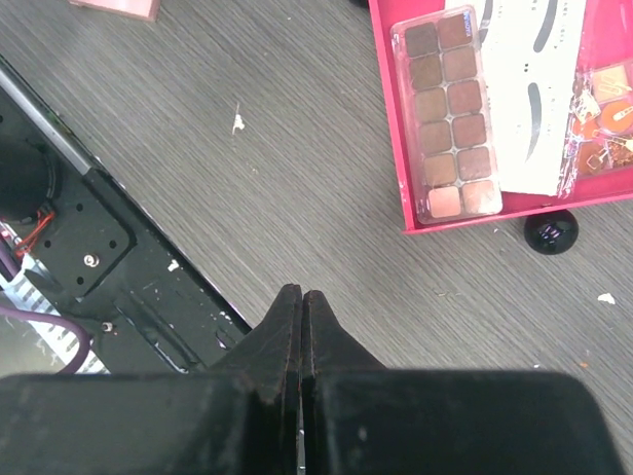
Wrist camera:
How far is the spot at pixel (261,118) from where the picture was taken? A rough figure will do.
0.33m

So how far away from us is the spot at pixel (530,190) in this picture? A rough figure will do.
0.28m

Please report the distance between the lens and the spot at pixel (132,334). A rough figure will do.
0.34m

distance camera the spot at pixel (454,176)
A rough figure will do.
0.29m

